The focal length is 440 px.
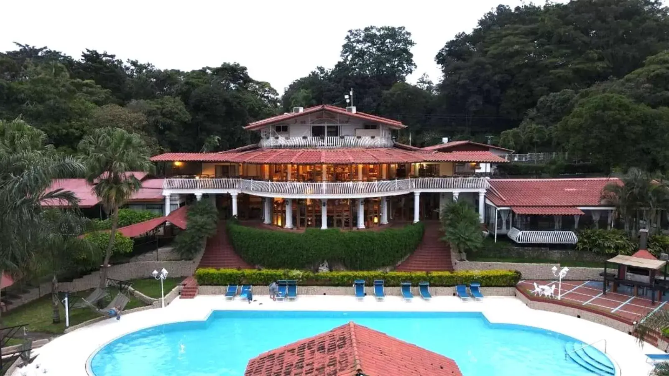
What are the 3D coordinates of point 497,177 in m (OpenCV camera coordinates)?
(15.36, -1.01, 41.84)

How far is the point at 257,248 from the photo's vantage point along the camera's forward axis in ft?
88.3

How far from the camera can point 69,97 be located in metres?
40.1

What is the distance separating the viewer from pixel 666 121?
111ft

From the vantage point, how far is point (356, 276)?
2428cm

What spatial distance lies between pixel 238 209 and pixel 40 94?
19888 mm

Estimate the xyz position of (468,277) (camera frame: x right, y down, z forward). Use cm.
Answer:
(726, 486, 2405)

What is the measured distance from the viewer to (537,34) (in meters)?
64.1

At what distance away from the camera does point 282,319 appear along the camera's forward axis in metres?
21.2

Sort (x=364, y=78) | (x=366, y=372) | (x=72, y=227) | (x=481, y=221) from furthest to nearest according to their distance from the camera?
(x=364, y=78), (x=481, y=221), (x=72, y=227), (x=366, y=372)

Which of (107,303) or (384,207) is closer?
(107,303)

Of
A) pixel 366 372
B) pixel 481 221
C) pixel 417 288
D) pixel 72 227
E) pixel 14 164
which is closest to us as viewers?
pixel 366 372

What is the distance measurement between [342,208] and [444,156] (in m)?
7.95

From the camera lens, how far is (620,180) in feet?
96.6

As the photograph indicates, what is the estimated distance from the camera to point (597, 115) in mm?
34844

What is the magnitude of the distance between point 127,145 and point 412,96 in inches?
1867

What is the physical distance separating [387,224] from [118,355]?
732 inches

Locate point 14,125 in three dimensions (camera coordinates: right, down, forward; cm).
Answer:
(-1615, -318, 2242)

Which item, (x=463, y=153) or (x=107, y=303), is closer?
(x=107, y=303)

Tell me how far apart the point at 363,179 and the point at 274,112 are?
34.6 meters

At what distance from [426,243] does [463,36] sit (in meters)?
52.4

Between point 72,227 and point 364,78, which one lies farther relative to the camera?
point 364,78

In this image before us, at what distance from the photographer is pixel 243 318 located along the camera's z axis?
21391 millimetres
